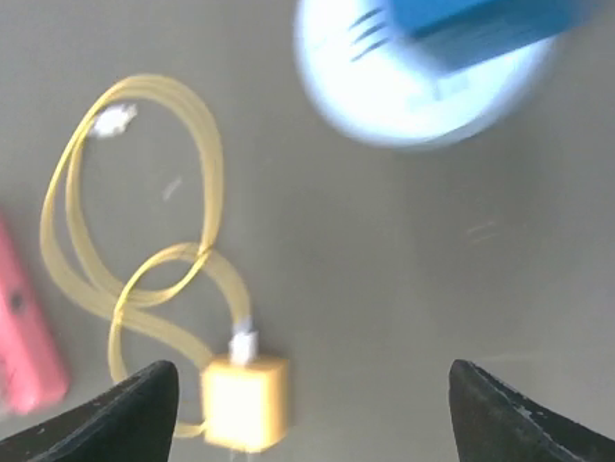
How much further along its pointing direction must the tool tip go to reach the level of the small yellow block near (245, 396), in centimeters? Leave out the unit.
6.5

What's the approach-axis offset to the blue cube socket block near (470, 11) from the fingertips, in centimeters? Leave out the unit.
8.4

